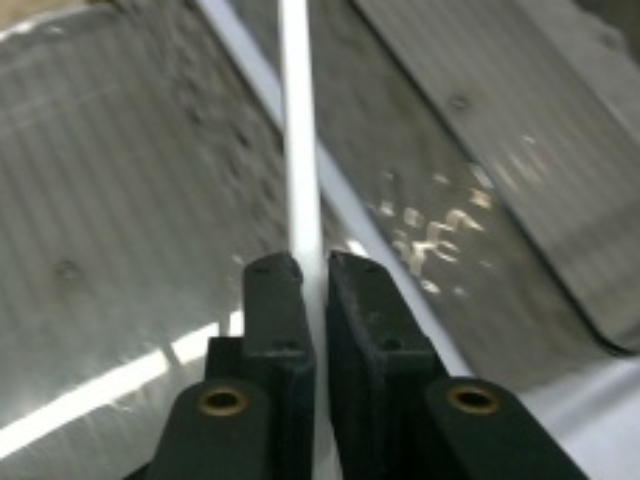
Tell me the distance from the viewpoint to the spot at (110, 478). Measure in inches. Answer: 8.0
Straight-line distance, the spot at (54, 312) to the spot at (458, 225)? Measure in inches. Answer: 6.0
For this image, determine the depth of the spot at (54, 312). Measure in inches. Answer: 8.8
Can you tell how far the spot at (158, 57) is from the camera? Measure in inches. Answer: 10.5
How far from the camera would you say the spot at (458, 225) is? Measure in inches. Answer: 8.7
